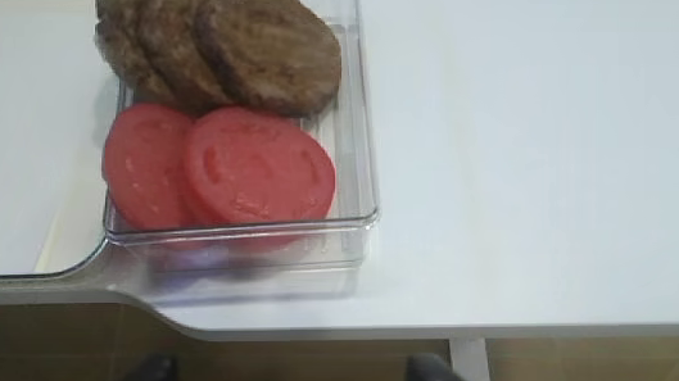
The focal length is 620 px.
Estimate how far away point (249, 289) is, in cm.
33.4
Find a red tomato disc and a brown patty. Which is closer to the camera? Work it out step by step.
Red tomato disc: at (143, 163), depth ≈ 31.7 cm
Brown patty: at (274, 54), depth ≈ 35.5 cm
Depths: 31.7 < 35.5
Closer: red tomato disc
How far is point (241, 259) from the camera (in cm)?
32.7
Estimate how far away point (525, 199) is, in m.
0.345
